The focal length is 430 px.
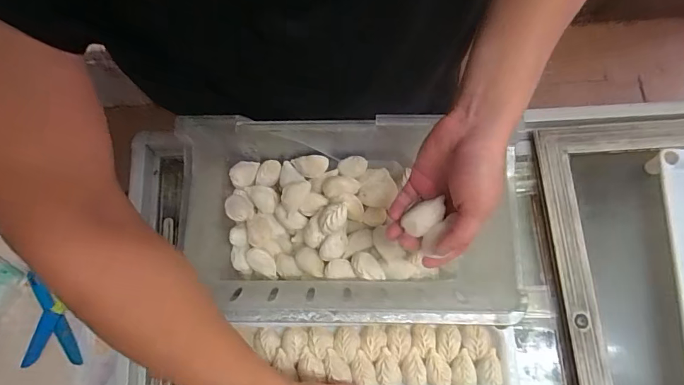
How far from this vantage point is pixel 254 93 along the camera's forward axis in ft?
1.48

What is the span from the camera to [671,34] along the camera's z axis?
158.6 centimetres

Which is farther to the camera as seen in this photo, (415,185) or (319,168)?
(319,168)

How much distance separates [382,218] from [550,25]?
0.930 feet

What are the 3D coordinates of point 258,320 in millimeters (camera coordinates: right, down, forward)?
(-82, 126, 423)

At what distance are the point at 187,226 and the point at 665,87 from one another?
5.808 feet

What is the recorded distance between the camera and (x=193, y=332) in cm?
33.7

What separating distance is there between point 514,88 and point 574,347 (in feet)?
1.25

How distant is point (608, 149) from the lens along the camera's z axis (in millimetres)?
654

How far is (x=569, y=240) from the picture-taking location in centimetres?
60.0

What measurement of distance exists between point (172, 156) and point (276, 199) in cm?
22.2

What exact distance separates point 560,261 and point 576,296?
50 millimetres

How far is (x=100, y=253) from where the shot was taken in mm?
297

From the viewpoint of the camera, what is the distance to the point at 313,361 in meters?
0.52

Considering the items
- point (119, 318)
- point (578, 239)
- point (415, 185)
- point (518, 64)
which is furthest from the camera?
point (578, 239)

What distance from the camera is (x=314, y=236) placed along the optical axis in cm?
54.7

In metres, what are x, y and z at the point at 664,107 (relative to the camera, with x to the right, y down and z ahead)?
(0.598, -0.157, 0.796)

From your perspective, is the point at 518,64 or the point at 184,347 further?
the point at 518,64

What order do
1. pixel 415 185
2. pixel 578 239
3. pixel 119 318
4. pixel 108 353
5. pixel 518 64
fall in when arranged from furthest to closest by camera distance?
pixel 108 353 > pixel 578 239 > pixel 415 185 > pixel 518 64 > pixel 119 318

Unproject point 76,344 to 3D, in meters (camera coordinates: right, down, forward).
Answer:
(-0.450, 0.257, 0.727)

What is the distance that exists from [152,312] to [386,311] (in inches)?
8.33

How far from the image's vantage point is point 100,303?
300 mm

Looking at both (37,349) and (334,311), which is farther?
(37,349)
